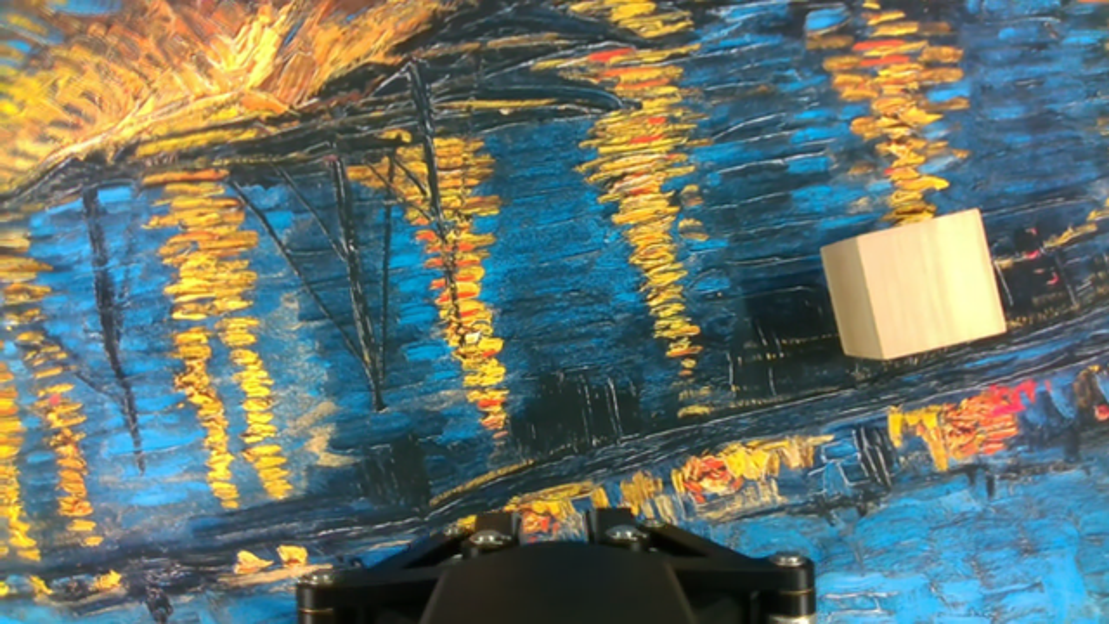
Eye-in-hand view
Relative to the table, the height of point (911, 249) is 5.8 cm.
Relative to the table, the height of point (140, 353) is 0.0 cm.
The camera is 43.8 cm above the table.
